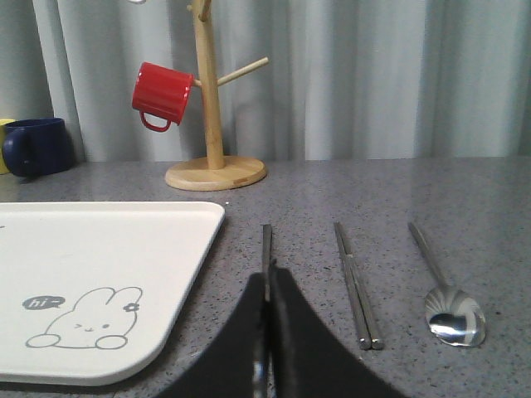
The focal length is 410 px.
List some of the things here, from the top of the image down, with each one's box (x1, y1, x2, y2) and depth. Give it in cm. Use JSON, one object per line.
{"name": "wooden mug rack", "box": [165, 0, 269, 191], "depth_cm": 59.1}
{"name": "red mug", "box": [132, 62, 193, 132], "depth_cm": 52.4}
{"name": "dark blue mug", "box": [2, 118, 76, 177], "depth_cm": 62.5}
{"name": "white tray", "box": [0, 202, 224, 386], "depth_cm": 32.2}
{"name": "metal spoon", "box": [408, 222, 486, 347], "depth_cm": 27.9}

